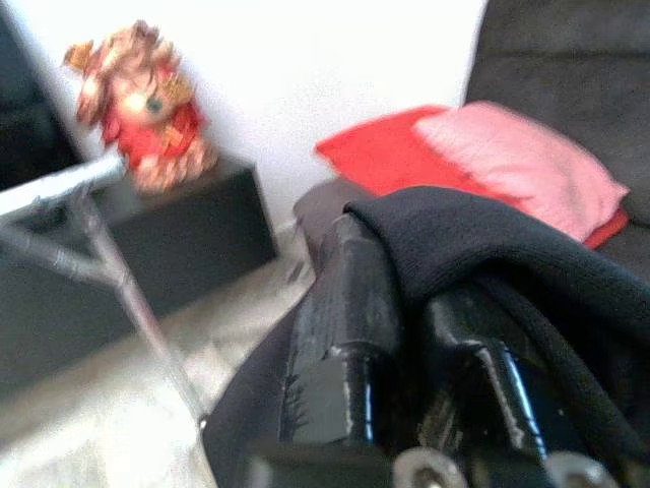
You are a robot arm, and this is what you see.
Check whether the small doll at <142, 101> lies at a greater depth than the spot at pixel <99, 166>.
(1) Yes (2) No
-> (1)
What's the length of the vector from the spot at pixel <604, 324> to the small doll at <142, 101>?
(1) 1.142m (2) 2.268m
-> (1)
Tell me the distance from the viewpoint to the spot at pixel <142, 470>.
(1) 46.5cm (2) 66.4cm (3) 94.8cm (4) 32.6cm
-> (3)
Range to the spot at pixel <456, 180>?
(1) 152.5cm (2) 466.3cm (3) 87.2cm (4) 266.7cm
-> (3)
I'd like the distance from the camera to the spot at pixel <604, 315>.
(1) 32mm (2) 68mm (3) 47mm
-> (2)
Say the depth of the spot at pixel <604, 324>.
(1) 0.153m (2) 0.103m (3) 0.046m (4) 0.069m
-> (4)
